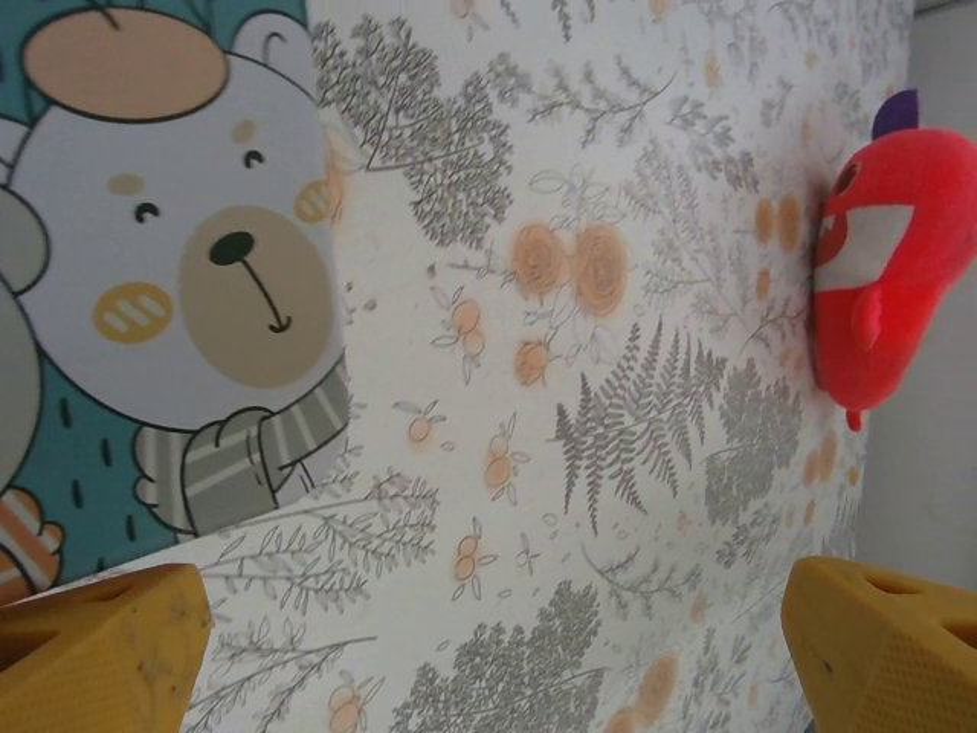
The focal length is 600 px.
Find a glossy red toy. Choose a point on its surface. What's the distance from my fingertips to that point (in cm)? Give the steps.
Where the fingertips would meet: at (494, 590), depth ~ 9.3 cm
Glossy red toy: at (896, 243), depth ~ 37.3 cm
Ahead = object depth - fingertip depth = 37.3 - 9.3 = 28.0 cm
Right of the fingertips ~ 25.8 cm
Down from the fingertips ~ -11.2 cm
Straight-line distance = sqrt(ahead**2 + right**2 + down**2) = sqrt(28.0**2 + 25.8**2 + (-11.2)**2) = 39.7 cm
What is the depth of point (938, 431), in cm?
63.6
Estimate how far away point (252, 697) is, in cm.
16.9
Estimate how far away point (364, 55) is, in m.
0.174
